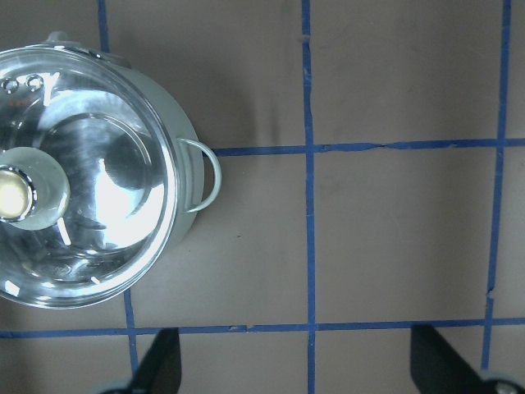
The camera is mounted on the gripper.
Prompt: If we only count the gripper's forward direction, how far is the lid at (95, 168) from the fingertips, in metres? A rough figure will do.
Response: roughly 0.27 metres

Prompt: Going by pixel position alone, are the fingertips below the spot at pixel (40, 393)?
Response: no

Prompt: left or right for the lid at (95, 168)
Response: left

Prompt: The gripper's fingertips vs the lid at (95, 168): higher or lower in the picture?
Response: lower

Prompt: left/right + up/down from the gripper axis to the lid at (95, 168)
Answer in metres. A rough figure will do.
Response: 0.20 metres to the left, 0.07 metres up

